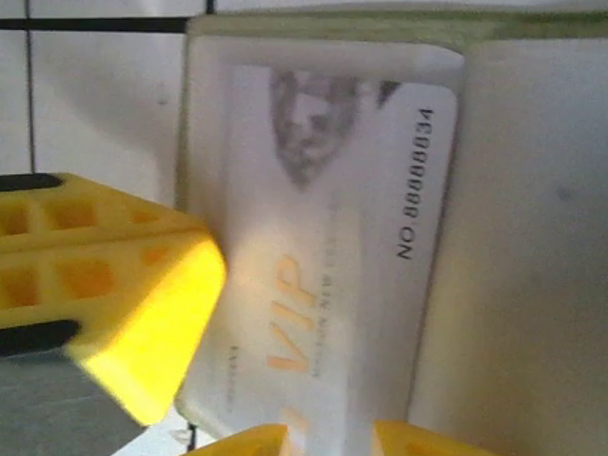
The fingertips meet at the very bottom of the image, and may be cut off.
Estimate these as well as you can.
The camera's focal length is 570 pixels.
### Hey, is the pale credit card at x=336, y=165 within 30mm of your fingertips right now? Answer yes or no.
No.

